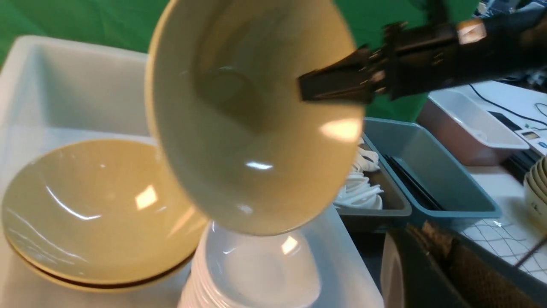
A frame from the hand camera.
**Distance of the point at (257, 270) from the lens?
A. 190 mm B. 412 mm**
B

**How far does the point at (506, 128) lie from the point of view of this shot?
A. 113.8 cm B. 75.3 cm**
A

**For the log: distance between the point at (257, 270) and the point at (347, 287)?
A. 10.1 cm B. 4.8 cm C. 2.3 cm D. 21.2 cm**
A

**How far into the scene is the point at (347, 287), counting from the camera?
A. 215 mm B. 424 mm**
B

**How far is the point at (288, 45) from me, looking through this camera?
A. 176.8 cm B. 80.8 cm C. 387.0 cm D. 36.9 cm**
D

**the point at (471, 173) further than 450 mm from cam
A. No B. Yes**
B

